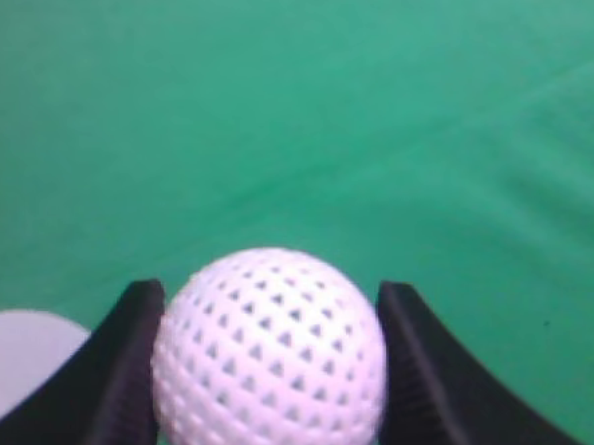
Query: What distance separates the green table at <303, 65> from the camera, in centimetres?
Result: 30.4 cm.
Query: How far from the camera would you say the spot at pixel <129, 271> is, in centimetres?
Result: 32.8 cm.
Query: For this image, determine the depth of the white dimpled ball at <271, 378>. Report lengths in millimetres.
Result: 95 mm.
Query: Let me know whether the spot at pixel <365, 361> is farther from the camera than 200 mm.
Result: Nope.
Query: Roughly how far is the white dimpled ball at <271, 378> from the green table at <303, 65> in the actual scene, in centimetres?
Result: 23.0 cm.
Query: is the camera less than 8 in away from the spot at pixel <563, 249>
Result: Nope.
